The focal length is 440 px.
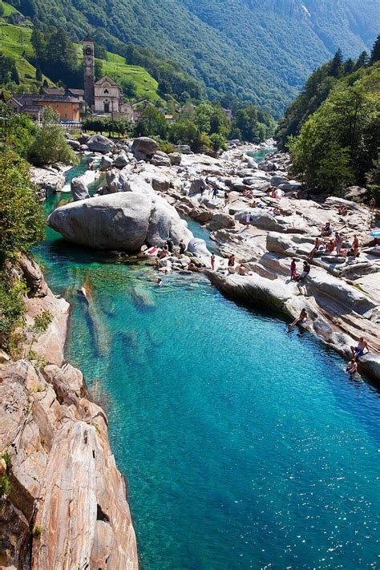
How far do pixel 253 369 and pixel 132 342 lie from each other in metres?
6.70

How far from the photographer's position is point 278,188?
67625 mm

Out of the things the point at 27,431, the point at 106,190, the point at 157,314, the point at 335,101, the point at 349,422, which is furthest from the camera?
the point at 335,101

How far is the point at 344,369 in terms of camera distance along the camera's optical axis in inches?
926

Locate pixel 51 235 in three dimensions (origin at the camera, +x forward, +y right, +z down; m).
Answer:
(41.53, -12.95, -4.65)

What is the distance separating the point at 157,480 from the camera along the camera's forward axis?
15.7 meters

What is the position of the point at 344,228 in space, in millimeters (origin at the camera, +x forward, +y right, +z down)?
(42625, 14829, -5392)

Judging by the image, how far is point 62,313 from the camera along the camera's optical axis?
26031 millimetres

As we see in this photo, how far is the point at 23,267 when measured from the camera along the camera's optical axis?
936 inches

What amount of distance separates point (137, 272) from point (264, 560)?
24213mm

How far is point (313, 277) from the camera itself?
30609mm

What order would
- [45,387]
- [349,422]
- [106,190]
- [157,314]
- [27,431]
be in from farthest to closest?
[106,190]
[157,314]
[349,422]
[45,387]
[27,431]

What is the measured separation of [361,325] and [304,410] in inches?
332

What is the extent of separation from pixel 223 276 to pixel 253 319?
16.6ft

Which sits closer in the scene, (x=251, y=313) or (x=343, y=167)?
(x=251, y=313)

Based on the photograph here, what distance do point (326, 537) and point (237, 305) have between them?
18.1 metres

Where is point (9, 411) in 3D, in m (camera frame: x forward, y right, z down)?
(11.53, -4.70, 3.29)

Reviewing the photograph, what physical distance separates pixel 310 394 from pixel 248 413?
3786mm

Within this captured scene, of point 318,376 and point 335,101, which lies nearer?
point 318,376

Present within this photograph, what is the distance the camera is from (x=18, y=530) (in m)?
9.49

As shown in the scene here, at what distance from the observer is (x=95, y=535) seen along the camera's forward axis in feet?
35.4

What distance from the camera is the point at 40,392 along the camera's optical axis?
14.2 m

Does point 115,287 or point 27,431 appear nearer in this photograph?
point 27,431
